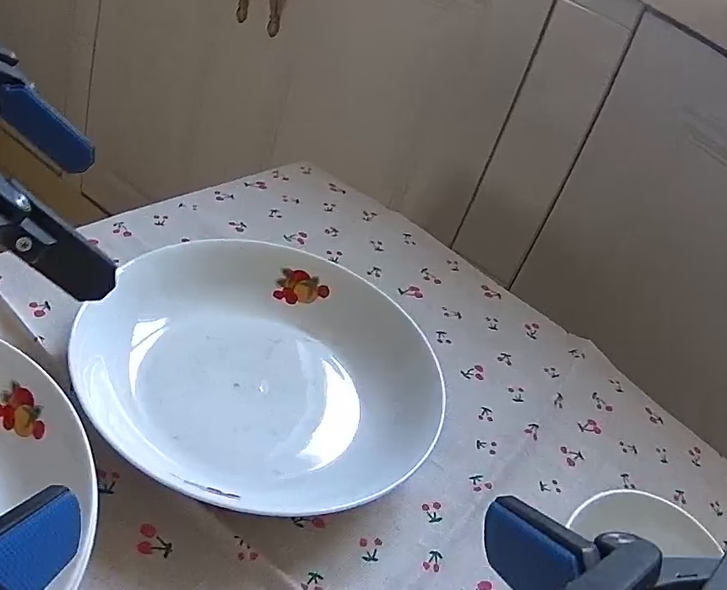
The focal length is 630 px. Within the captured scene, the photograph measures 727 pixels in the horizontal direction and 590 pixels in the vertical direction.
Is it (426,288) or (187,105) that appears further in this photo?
(187,105)

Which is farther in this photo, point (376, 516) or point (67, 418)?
point (376, 516)

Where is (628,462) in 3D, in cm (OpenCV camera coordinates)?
(16.7, 10.0, 35.7)

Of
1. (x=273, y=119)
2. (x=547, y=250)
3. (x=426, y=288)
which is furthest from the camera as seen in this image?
(x=273, y=119)

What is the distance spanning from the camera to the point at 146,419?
0.27 m

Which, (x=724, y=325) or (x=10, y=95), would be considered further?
(x=724, y=325)

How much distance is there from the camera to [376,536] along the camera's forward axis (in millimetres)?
268

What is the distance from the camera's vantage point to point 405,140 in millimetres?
742

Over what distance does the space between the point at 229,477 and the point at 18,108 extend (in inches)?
7.59

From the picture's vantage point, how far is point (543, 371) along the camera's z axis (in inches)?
15.70

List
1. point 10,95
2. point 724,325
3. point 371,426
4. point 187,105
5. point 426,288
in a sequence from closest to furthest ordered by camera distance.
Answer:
point 10,95, point 371,426, point 426,288, point 724,325, point 187,105

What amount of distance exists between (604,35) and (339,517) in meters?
0.53

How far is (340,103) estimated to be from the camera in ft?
2.54

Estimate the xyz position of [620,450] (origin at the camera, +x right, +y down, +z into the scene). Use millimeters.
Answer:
(163, 93, 364)

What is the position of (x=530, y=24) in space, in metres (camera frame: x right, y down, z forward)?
(0.181, -0.284, 0.603)

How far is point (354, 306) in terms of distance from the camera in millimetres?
357

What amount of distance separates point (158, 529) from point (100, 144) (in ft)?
3.37

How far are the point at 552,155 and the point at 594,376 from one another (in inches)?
12.30

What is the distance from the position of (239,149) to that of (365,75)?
0.25m

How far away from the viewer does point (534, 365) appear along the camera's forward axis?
403mm

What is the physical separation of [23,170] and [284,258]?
120.8cm

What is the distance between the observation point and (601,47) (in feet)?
1.87

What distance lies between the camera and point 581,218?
2.135ft
